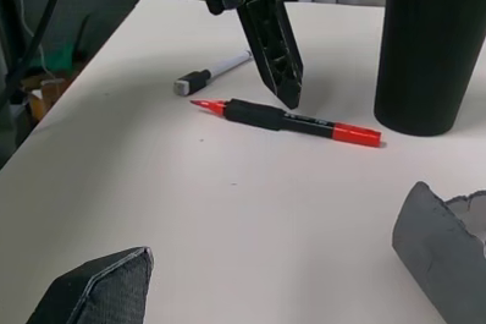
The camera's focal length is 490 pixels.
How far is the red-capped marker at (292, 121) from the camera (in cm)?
36.4
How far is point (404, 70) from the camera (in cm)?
32.4
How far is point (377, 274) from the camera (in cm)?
23.2
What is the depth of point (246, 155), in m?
0.320
